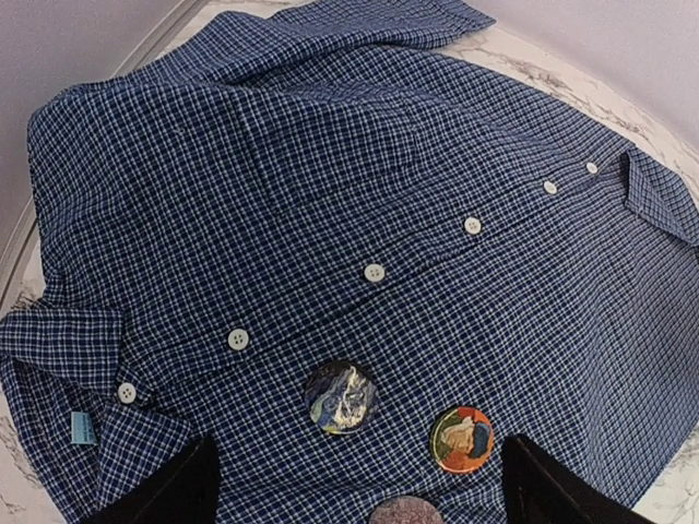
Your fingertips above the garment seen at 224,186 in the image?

No.

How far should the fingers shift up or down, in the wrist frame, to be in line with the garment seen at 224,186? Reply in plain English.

To line the gripper up with the garment seen at 224,186 in its own frame, it must move 4.2 centimetres up.

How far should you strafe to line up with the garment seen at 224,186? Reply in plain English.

The sideways correction needed to align the end effector with the garment seen at 224,186 is 8.7 centimetres to the left.

